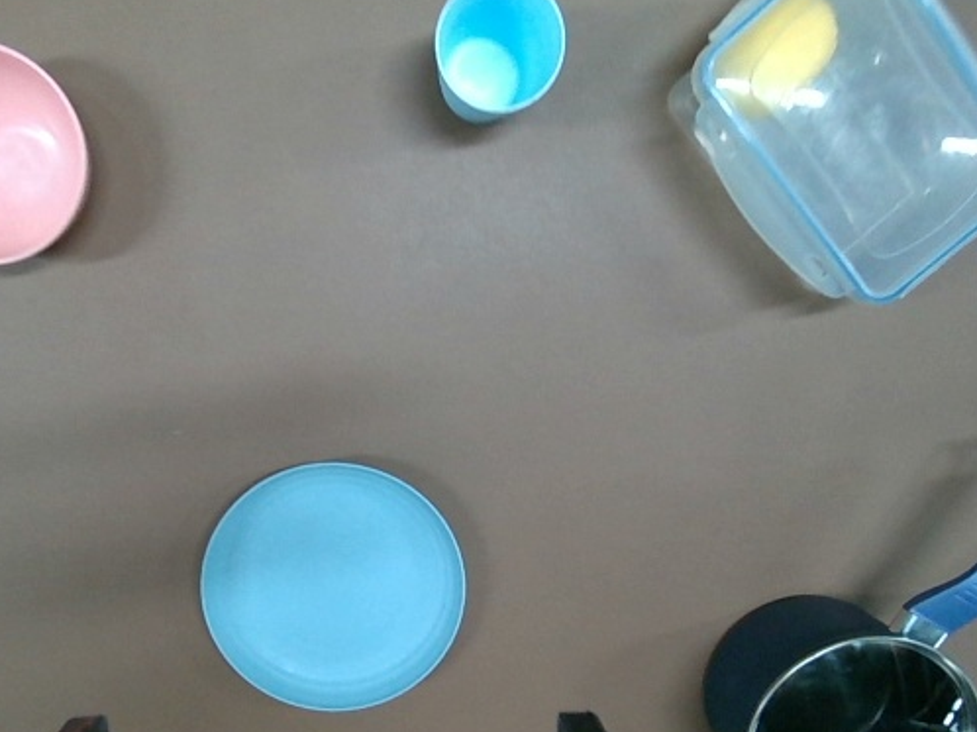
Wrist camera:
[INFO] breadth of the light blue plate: 7.9 inches
